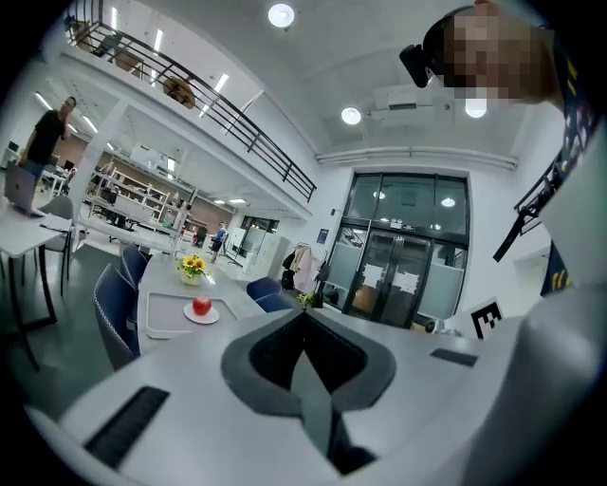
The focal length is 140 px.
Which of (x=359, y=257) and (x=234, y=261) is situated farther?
(x=234, y=261)

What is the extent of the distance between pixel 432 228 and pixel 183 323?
4.563m

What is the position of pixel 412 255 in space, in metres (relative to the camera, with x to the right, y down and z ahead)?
(2.753, 0.371, 3.083)

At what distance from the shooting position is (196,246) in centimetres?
493.9

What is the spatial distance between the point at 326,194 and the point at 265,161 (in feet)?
7.582

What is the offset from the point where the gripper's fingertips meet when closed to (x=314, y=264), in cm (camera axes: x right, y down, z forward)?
(32.5, 60.9, 390.7)

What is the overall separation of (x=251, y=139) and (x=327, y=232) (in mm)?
3262

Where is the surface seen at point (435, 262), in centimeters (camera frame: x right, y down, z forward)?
(321.2, 51.7, 270.1)

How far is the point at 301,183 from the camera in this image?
4556 mm

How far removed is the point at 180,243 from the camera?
4.111 m

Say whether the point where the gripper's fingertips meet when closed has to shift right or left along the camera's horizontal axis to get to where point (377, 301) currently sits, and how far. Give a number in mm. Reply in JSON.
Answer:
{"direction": "right", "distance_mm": 1882}

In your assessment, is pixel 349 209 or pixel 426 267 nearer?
pixel 426 267

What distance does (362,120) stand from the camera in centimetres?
314.9

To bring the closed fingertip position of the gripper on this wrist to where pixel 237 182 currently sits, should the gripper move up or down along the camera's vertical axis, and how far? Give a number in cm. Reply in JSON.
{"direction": "up", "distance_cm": 180.7}

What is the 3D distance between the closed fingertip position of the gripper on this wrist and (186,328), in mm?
558

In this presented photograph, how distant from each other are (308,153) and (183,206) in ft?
13.603

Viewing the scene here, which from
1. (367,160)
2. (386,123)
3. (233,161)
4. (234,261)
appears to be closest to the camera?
(233,161)

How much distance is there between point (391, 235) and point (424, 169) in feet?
7.294

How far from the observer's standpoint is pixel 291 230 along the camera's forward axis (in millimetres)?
5148

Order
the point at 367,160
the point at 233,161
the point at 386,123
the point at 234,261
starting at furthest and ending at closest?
the point at 234,261, the point at 367,160, the point at 386,123, the point at 233,161

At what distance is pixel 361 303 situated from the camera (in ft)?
11.248

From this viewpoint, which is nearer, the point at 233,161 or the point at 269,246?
the point at 233,161

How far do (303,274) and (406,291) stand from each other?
271.3cm

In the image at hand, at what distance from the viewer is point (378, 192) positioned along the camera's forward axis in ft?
13.154

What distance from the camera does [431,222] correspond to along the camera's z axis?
2.962 metres

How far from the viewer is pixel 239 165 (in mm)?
2693

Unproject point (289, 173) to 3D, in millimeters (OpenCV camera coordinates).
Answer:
(-393, -2068, 4102)
